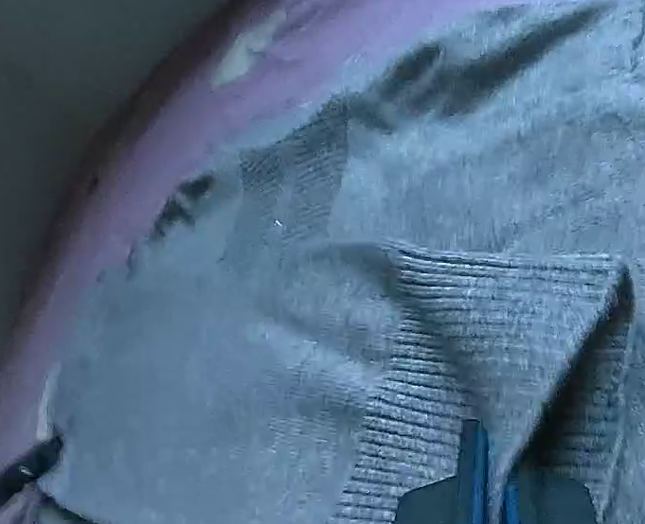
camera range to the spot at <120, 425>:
11 inches
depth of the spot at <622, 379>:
4 inches
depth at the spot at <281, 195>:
11 inches
